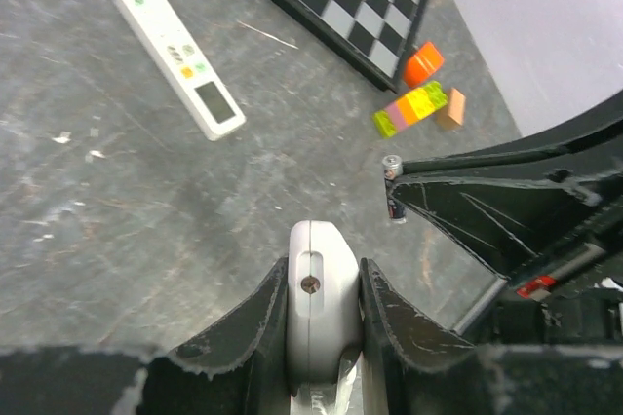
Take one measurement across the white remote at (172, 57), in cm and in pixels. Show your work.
Physical size ≈ 3.9 cm
Edge pixels: (159, 67), (195, 43)
Apparent size = √((195 - 159)² + (67 - 43)²) = 43 px
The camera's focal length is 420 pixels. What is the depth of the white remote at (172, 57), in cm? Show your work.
Distance from the camera = focal length · physical size / apparent size = 420 · 3.9 / 43 = 38.1 cm
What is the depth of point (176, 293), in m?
0.339
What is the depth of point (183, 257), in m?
0.348
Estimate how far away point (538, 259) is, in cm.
20.9
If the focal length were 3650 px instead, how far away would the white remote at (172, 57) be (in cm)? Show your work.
Distance from the camera = focal length · physical size / apparent size = 3650 · 3.9 / 43 = 331.0 cm
